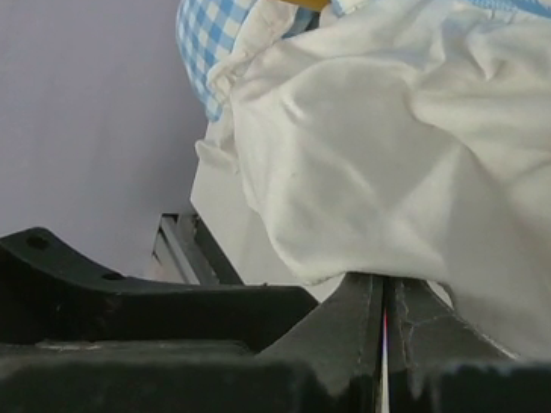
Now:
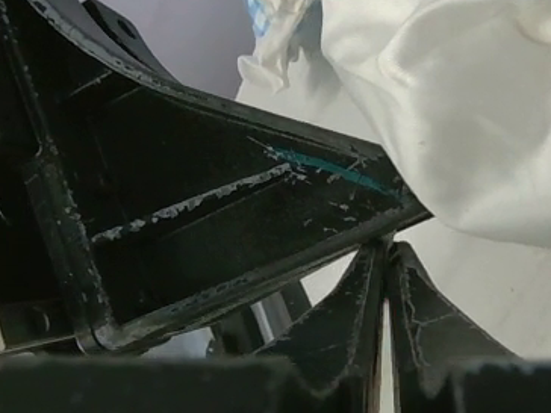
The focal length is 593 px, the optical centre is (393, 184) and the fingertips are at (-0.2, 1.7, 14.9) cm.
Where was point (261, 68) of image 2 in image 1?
[219, 151]
